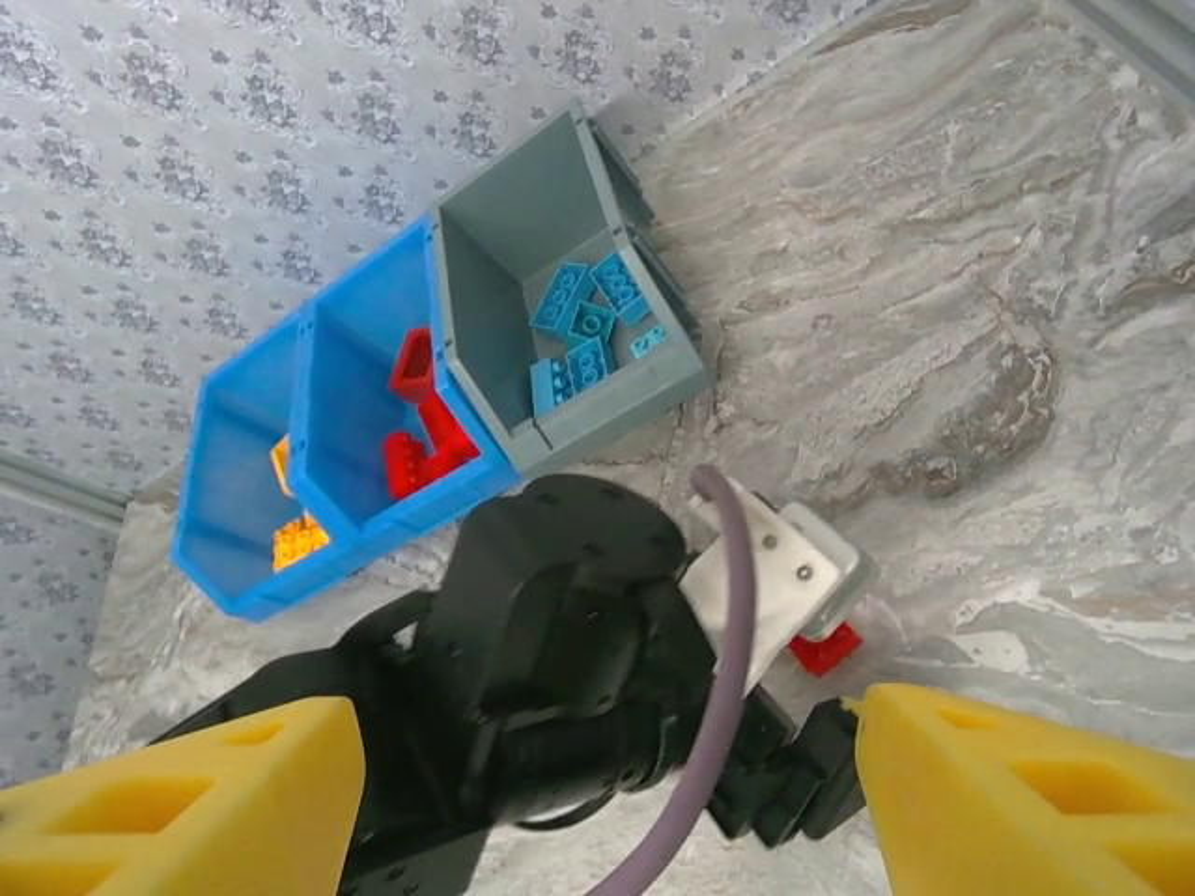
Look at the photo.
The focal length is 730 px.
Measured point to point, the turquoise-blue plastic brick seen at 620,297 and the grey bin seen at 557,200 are 11.6 centimeters apart.
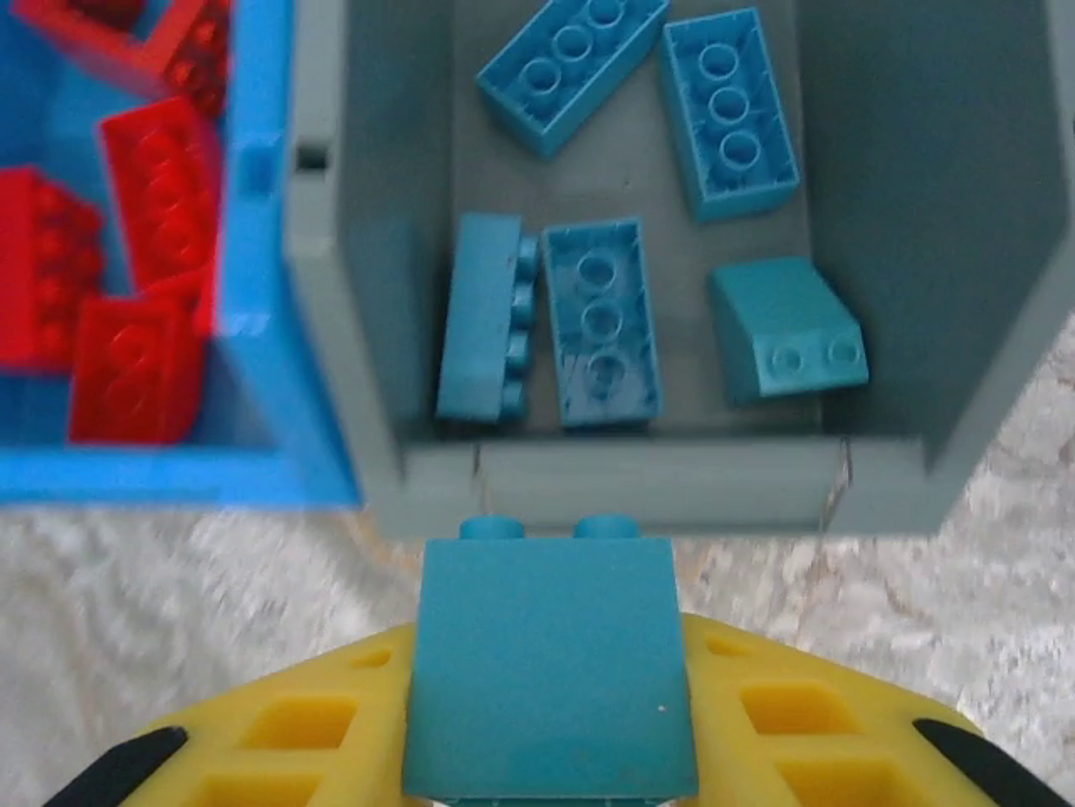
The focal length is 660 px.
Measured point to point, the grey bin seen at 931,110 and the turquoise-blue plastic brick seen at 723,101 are 7.5 centimeters apart.
